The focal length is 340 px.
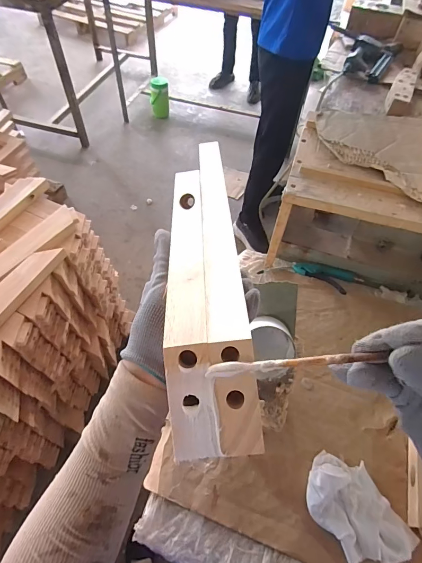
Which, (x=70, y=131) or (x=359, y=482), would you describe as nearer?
(x=359, y=482)

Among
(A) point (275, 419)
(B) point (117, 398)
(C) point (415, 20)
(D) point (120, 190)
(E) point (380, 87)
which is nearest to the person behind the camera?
(B) point (117, 398)

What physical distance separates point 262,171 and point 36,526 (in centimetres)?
155.1

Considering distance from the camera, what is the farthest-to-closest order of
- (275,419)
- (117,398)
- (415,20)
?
1. (415,20)
2. (275,419)
3. (117,398)

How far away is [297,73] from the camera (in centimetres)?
138.7

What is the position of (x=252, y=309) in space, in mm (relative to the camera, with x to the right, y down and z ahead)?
(35, 24, 286)

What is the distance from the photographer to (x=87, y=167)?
2.223 metres

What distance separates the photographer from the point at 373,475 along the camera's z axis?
0.590 metres

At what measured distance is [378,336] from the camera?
0.209 m

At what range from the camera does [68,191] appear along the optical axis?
210.7cm

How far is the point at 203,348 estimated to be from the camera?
0.709 ft

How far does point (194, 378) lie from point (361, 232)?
0.734 m

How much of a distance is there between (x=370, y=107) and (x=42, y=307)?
4.086 ft

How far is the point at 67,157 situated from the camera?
227.9 centimetres

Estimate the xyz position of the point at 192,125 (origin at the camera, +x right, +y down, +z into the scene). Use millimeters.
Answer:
(-142, -1213, 2616)

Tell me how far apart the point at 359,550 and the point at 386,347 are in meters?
0.506

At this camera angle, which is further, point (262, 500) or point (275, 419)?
point (262, 500)

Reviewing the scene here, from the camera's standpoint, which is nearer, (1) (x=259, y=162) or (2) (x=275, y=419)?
(2) (x=275, y=419)

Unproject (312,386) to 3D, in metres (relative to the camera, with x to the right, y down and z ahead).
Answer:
(0.202, 0.209, 0.671)

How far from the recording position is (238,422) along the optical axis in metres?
0.214

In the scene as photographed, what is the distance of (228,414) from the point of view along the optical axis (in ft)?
0.704

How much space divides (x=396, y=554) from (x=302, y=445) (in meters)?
0.195

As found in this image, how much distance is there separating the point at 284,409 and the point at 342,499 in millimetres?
203
